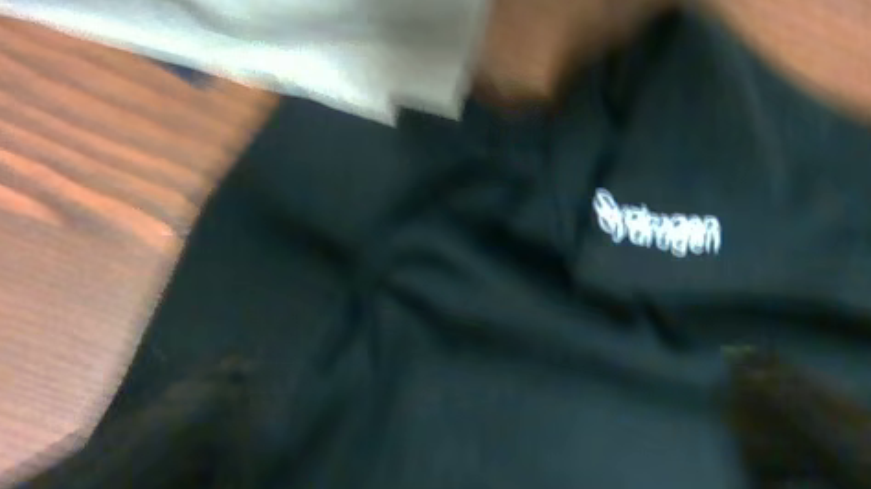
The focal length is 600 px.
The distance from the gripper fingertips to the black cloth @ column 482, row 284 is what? 14.8 cm
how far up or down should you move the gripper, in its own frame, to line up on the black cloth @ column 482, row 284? 7.8 cm down
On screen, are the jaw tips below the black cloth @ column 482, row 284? yes
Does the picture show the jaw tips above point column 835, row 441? yes
